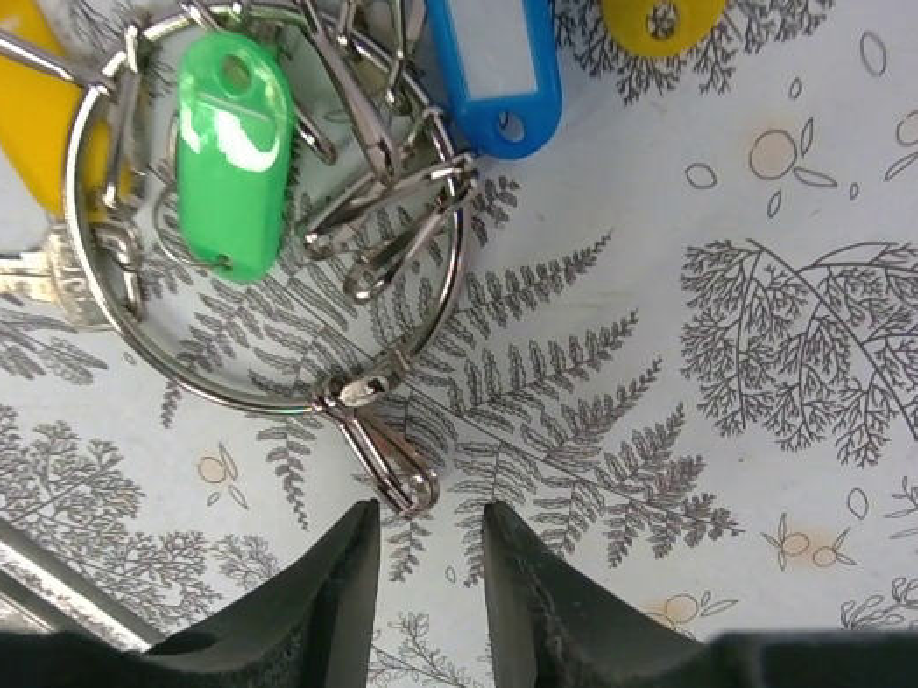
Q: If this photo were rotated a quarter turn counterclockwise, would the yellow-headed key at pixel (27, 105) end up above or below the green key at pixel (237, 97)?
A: below
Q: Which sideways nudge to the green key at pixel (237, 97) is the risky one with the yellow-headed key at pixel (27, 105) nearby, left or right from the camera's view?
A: left
